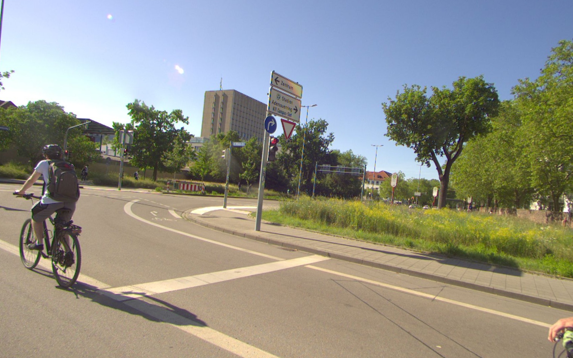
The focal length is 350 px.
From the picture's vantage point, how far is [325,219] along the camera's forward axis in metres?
15.0

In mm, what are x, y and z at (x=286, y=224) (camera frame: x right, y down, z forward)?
(16, 1759, 14275)

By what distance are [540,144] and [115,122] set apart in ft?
174

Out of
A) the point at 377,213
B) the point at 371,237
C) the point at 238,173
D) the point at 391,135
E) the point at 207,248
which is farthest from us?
the point at 238,173

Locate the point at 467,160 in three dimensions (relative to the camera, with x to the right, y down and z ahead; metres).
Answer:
(27.41, -2.68, 52.99)

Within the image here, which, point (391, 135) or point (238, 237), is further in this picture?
point (391, 135)

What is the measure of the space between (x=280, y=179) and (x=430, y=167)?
180 feet

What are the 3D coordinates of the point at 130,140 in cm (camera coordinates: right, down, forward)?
(-1206, -282, 2797)

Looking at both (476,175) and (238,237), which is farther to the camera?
(476,175)

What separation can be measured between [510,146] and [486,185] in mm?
24953

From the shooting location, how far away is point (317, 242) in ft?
36.4

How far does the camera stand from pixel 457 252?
35.0 feet

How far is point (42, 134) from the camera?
37990 mm

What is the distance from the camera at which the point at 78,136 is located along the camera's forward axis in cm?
4546

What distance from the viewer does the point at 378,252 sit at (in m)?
10.3

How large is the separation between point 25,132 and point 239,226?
3617 cm

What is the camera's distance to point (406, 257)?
9.97 metres

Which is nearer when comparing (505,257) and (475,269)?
(475,269)

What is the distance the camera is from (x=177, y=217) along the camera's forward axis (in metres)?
14.5

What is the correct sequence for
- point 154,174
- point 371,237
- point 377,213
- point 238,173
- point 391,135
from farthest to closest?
point 238,173
point 154,174
point 391,135
point 377,213
point 371,237

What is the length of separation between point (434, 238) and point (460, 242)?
844 millimetres

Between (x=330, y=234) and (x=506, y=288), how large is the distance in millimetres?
6277

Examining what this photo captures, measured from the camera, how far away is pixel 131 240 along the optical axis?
842cm
